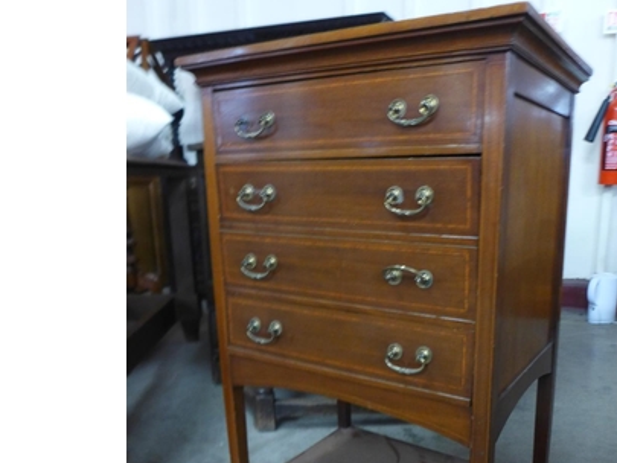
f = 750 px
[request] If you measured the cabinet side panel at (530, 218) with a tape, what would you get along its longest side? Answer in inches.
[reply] 19.0 in
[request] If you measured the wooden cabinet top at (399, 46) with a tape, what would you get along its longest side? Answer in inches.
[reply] 20.3 in
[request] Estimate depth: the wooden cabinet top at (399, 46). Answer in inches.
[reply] 39.0 in
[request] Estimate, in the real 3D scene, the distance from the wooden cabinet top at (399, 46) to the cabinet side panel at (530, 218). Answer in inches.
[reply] 12.7 in
